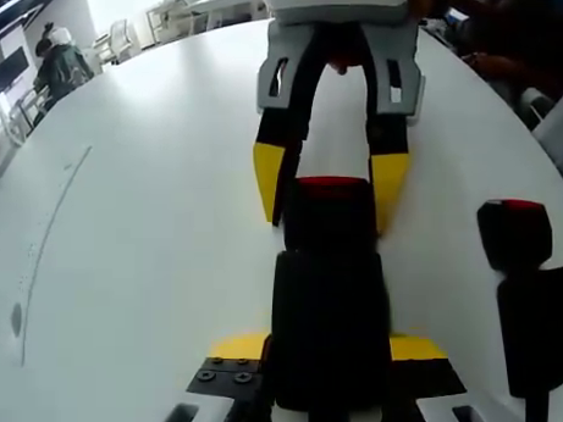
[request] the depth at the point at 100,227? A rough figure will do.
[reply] 19 cm
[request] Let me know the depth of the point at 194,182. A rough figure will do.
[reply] 20 cm
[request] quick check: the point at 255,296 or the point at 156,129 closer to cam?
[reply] the point at 255,296
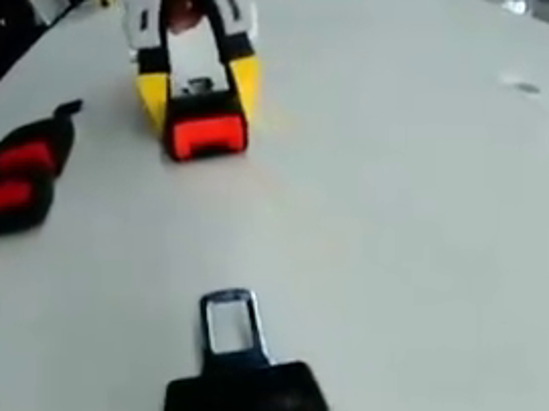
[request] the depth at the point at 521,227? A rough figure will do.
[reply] 22 cm
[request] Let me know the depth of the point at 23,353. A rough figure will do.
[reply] 15 cm
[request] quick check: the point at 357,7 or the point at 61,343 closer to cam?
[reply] the point at 61,343
